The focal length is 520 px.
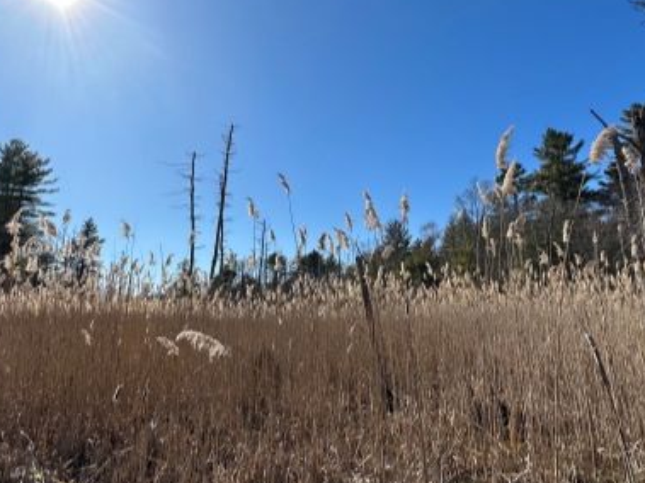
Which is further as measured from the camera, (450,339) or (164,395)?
(450,339)

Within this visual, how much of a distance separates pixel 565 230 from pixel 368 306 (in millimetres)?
2244

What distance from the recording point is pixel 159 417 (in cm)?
320

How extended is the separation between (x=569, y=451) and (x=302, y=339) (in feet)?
7.59

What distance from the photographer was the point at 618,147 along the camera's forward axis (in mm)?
2678

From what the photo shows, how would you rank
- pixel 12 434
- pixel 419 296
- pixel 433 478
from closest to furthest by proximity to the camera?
pixel 433 478
pixel 12 434
pixel 419 296

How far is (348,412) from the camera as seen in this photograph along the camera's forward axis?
3381 mm

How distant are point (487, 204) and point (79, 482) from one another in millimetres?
2975

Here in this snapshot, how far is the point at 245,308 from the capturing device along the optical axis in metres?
5.59

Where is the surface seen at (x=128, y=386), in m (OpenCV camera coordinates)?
(-1.31, 0.98, 3.51)

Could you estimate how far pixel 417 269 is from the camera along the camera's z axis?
51.3 ft

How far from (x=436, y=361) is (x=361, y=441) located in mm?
1498

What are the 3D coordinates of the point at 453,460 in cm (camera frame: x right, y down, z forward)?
(68, 114, 272)

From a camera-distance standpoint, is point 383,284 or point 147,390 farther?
point 383,284

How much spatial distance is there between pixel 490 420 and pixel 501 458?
22 centimetres

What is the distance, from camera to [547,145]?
80.8ft

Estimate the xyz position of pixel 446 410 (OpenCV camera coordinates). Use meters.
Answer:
(0.69, 0.94, 2.91)

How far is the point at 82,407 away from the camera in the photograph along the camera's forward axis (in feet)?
10.9

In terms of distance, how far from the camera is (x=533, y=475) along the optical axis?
244cm

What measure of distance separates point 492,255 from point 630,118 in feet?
5.10

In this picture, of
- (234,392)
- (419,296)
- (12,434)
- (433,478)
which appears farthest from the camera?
(419,296)

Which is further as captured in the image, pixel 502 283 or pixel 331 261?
pixel 331 261

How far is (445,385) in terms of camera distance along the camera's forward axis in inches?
136
